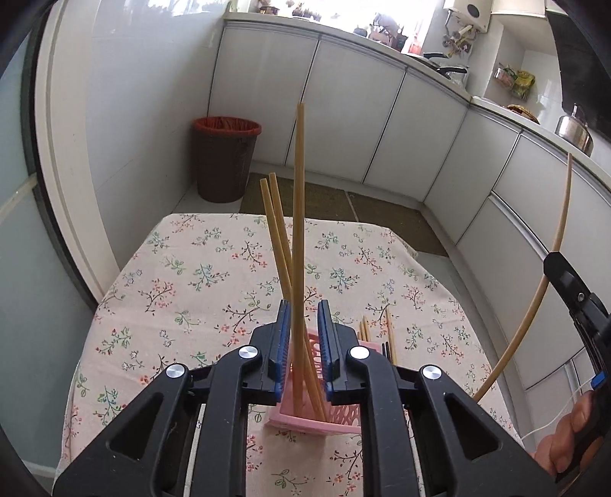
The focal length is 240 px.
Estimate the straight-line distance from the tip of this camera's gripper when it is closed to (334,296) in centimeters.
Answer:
21.3

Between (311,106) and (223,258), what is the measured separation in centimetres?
84.2

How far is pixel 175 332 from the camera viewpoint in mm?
234

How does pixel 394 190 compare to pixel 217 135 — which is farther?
pixel 394 190

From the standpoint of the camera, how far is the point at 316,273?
0.357 metres

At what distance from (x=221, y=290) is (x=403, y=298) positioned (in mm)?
287

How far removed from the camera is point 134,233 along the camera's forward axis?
507 millimetres

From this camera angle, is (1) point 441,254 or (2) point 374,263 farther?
(1) point 441,254

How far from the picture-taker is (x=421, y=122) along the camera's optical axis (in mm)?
912

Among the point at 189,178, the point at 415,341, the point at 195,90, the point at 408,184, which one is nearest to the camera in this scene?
the point at 415,341

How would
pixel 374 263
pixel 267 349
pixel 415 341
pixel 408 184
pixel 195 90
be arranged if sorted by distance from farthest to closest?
pixel 408 184, pixel 195 90, pixel 374 263, pixel 415 341, pixel 267 349

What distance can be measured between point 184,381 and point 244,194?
96.5 centimetres

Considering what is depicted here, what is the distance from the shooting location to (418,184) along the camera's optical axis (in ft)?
3.774

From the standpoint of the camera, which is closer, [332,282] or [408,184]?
[332,282]

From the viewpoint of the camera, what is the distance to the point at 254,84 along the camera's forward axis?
2.594 feet

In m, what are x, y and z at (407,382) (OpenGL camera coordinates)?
(0.036, -0.046, -0.067)

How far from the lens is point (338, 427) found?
122mm

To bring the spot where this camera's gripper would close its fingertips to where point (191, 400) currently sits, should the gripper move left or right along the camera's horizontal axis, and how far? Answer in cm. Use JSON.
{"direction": "left", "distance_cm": 3.9}

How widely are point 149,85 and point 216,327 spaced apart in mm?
563

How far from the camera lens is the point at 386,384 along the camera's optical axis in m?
0.061

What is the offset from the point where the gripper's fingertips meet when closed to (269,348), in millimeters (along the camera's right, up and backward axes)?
(-13, -3, 46)

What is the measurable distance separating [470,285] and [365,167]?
0.751 metres

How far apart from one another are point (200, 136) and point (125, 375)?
29.89 inches

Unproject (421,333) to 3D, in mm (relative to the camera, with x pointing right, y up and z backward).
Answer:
(182, -130, -321)

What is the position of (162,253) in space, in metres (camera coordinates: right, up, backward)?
(-0.216, -0.005, -0.309)

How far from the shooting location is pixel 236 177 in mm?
841

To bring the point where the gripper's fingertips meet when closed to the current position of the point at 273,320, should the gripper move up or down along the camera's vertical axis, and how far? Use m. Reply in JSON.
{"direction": "down", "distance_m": 0.053}
